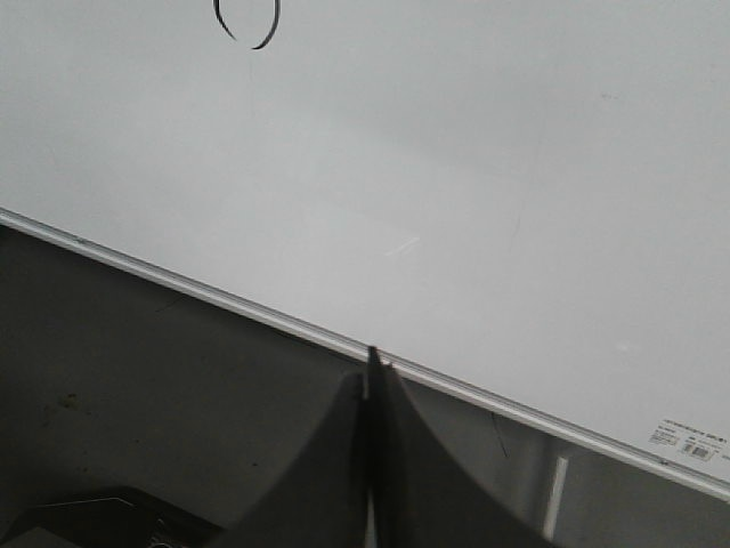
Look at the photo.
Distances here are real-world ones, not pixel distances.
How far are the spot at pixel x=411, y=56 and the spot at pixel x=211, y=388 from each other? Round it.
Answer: ~97 cm
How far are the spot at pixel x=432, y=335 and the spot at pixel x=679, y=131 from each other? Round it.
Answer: ~22 cm
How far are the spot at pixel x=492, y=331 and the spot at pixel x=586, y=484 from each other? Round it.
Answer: ~78 cm
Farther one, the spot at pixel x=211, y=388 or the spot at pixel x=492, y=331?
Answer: the spot at pixel x=211, y=388
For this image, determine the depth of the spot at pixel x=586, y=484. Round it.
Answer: ~105 cm
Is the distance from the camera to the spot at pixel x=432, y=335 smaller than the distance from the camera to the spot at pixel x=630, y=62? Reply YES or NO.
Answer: NO
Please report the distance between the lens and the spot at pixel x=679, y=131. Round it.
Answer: ~33 cm
